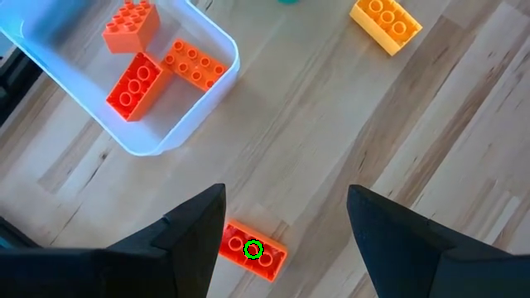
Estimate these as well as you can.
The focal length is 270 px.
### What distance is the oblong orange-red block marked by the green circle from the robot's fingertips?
16.9 centimeters.

